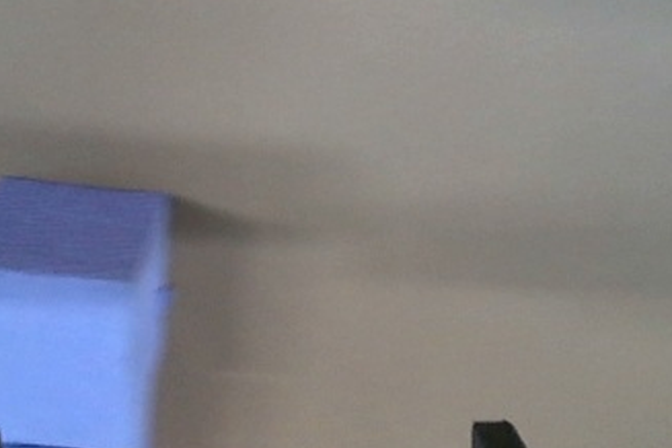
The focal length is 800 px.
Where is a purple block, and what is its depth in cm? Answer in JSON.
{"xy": [48, 280], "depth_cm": 22.1}
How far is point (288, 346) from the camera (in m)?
0.299
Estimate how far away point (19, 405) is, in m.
0.235
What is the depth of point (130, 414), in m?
0.240
